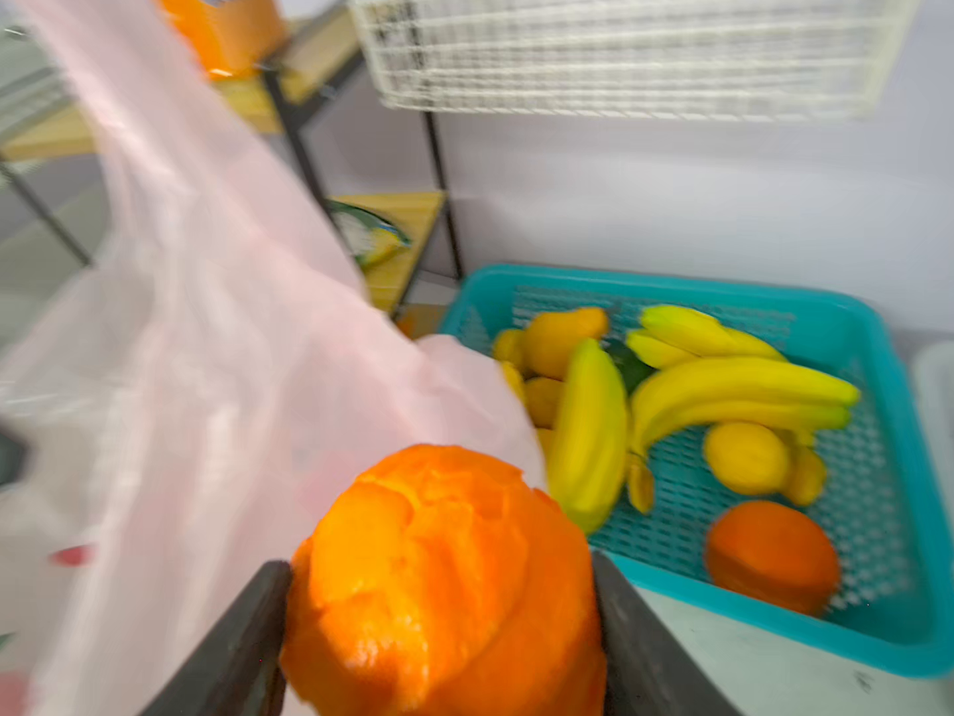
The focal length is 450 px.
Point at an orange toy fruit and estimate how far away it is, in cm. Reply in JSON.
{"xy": [441, 618], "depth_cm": 6.6}
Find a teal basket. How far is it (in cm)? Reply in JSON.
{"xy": [892, 624], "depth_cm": 25.3}
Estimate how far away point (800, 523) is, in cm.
30.3
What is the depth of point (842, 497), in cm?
32.1
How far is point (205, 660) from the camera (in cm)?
6.7
